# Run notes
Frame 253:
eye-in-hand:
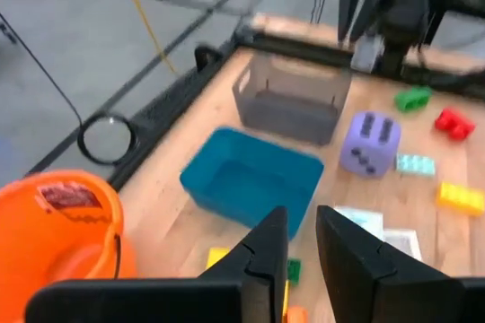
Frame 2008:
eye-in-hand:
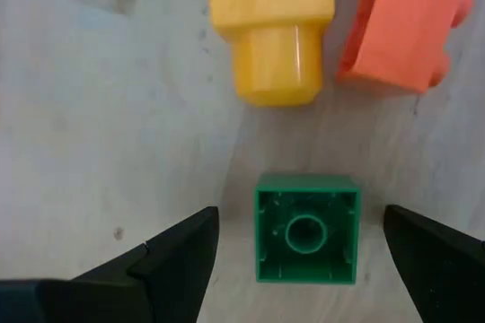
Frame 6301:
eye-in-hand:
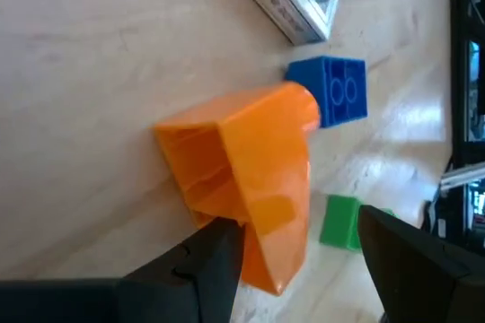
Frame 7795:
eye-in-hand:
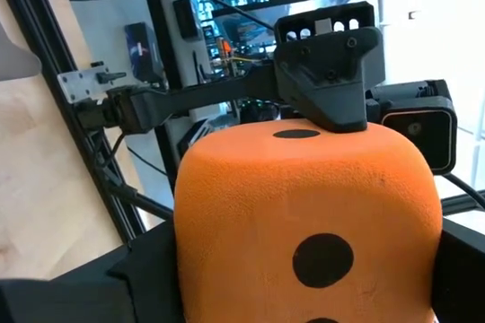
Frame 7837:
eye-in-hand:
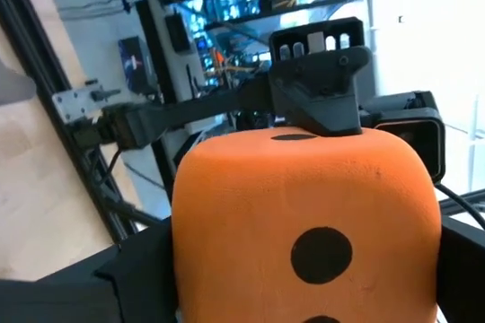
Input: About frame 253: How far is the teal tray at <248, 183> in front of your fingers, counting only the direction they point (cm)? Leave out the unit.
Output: 34.6
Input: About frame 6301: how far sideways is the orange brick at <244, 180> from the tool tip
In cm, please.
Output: 1.8 left
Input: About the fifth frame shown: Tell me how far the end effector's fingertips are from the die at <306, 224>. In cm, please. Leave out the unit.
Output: 3.4
